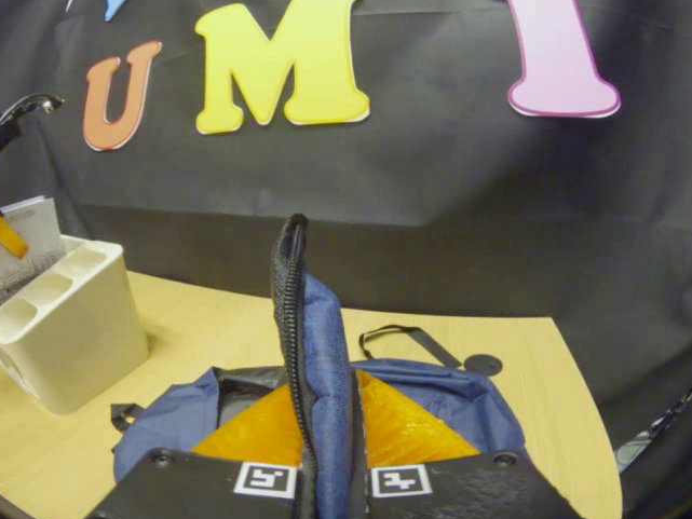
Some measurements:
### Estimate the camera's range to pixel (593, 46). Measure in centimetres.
29.0cm

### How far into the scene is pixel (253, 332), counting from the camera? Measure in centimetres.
53.4cm

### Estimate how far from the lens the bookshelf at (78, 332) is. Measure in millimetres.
309mm

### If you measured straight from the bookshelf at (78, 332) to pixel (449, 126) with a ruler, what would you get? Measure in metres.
0.580m

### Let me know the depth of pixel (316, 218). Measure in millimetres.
557mm

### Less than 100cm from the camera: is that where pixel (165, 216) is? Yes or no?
yes

